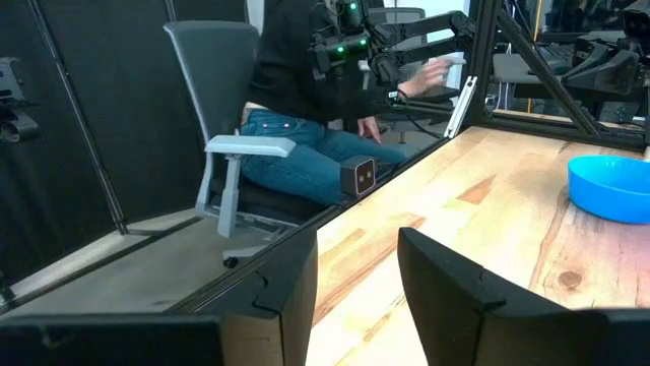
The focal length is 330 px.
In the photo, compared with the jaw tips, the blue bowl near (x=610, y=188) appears higher.
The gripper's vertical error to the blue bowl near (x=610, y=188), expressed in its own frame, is 3.2 in down.
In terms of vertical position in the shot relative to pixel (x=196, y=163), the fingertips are further down.
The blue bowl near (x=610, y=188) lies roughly 16.4 in from the fingertips.
